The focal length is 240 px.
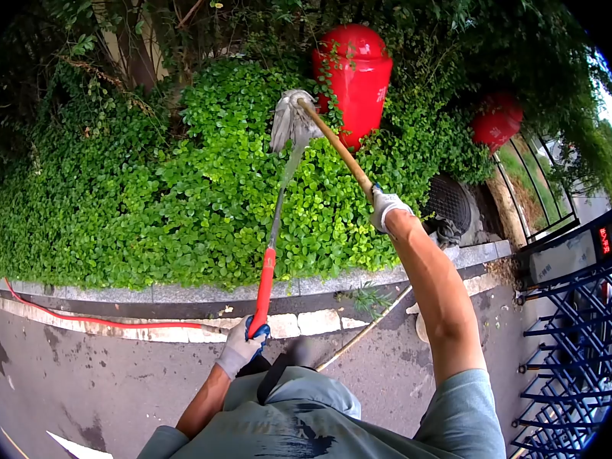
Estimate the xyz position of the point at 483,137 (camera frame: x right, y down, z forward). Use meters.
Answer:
(1.474, -0.772, 1.415)

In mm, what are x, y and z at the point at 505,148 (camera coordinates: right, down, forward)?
(2659, -1088, 2123)

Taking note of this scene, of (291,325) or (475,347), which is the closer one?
(475,347)

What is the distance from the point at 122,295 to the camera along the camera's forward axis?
1.096 m

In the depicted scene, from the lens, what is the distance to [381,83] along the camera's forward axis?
1.076m

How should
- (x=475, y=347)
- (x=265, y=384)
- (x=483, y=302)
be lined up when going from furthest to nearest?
(x=483, y=302)
(x=265, y=384)
(x=475, y=347)

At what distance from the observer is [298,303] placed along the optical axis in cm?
130.8

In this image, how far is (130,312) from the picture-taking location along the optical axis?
1.142 meters

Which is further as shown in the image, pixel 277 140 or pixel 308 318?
pixel 308 318

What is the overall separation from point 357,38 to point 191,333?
6.174 feet

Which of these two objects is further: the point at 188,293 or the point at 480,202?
the point at 480,202

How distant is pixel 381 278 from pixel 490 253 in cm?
107.4

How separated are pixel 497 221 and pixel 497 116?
0.971 metres

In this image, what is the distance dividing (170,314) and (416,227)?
1415 mm

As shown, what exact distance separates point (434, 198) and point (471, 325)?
1.580 metres

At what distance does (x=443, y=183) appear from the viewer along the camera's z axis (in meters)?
1.688

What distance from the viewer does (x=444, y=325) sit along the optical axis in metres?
0.282

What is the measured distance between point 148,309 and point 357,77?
1.830m

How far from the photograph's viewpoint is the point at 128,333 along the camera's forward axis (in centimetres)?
110.7

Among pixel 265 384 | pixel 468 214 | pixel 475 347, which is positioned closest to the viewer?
pixel 475 347

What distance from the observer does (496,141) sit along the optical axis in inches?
54.20

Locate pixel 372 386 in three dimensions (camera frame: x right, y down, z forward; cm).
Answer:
(41.4, 93.5, 114.5)

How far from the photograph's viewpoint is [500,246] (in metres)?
1.502
